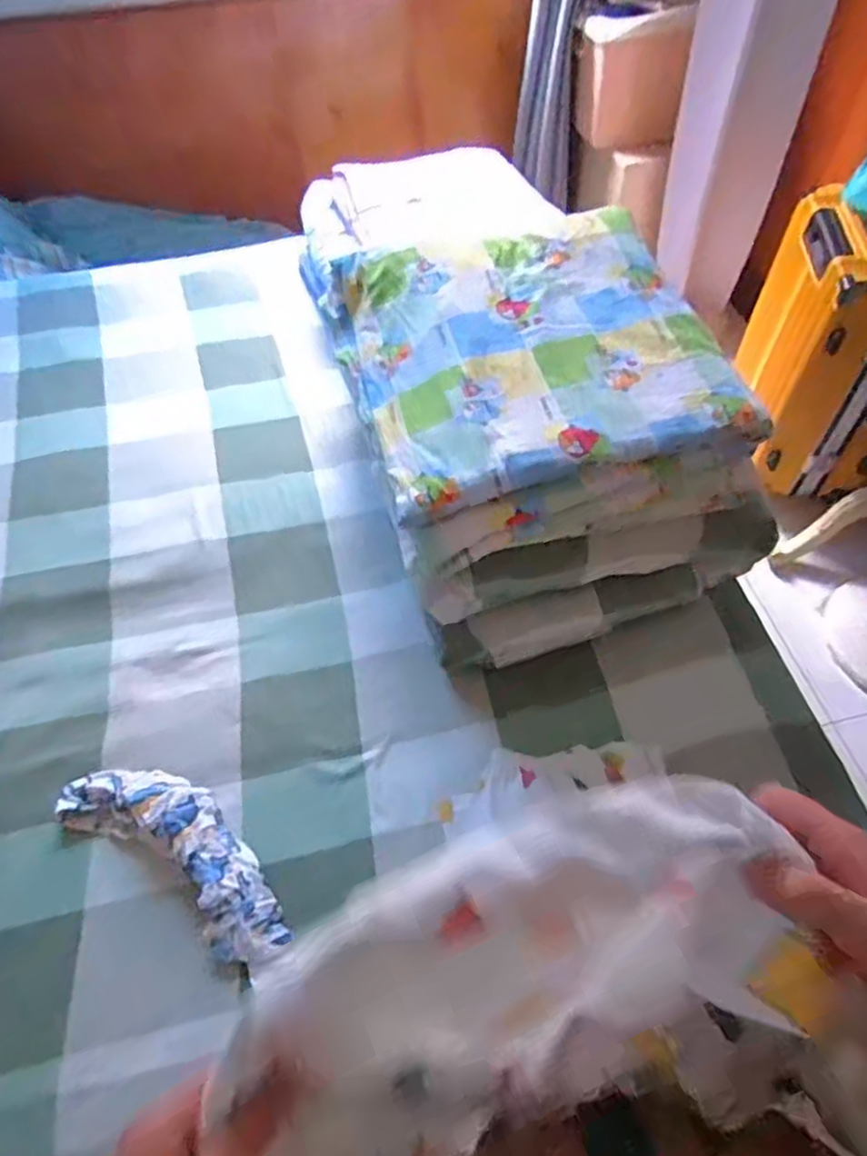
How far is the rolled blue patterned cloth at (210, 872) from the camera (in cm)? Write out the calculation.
Edges: (90, 773), (286, 945)
Real size ≈ 34.4 cm
Size in the image = √((286 - 90)² + (945 - 773)²) = 261 px
Focal length ≈ 700 px
Distance = focal length × real size / size in the image = 700 × 34.4 / 261 = 92.3 cm
